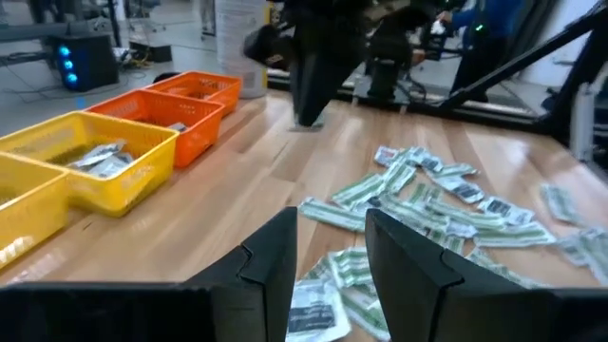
- left or right of the jaws: the yellow tray seen at 55,142
- Left
- Tell the distance of the fingers tips to the white packet seen at 317,323. Give it in cm.
- 15.3 cm
- How much reach is still needed along the approach axis to get level with the yellow tray seen at 55,142 (cm)?
- 25.6 cm
